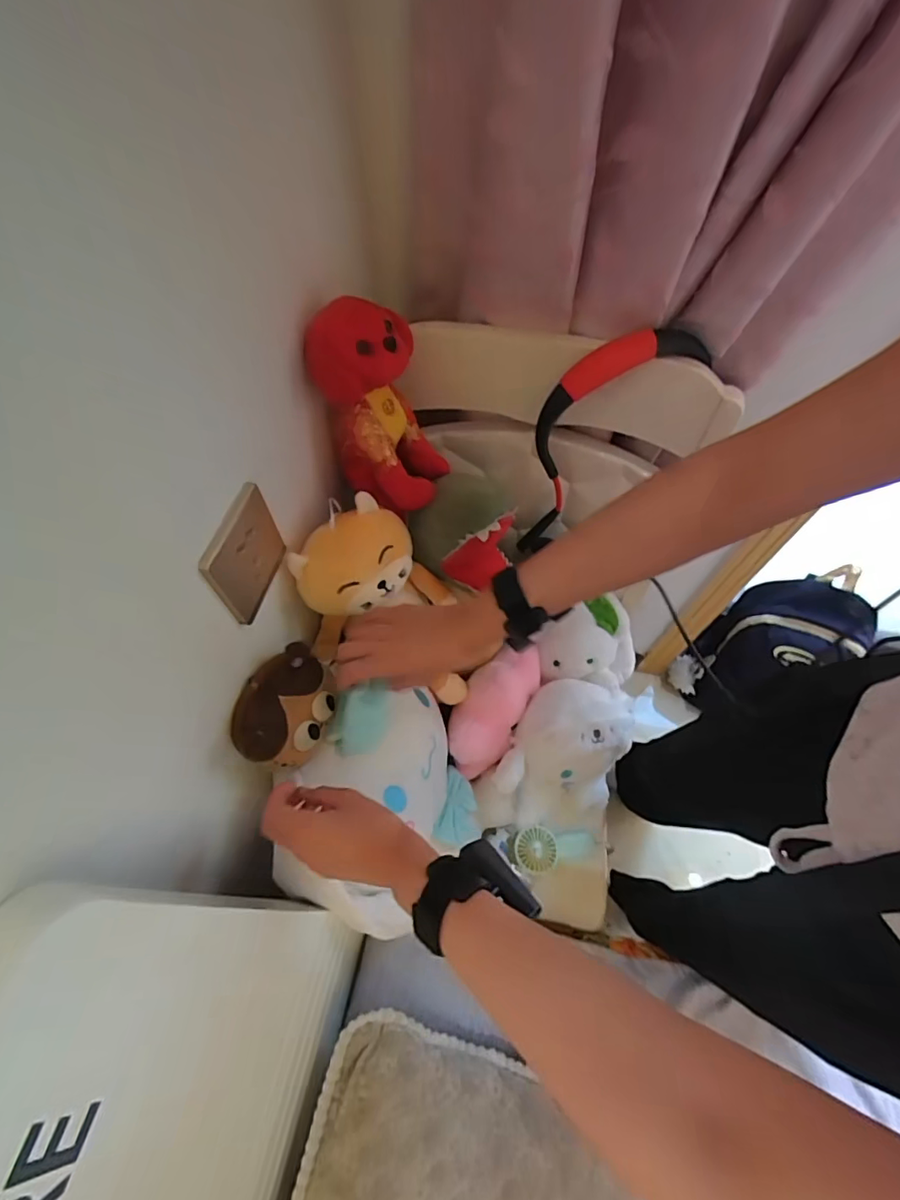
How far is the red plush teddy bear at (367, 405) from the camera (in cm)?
50.5
